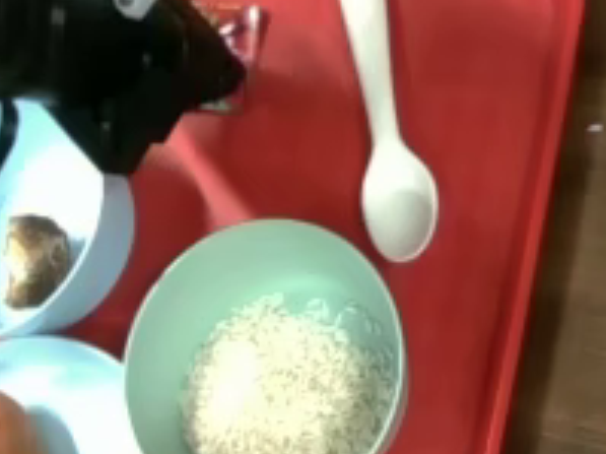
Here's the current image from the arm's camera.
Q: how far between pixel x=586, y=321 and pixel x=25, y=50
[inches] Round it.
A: 9
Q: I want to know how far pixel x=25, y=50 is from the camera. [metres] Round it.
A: 0.34
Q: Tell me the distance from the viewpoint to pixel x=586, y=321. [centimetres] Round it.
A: 38
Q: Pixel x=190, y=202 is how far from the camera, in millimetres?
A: 472
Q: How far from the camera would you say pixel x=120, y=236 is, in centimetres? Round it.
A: 45
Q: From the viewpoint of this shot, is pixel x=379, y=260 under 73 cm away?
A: yes
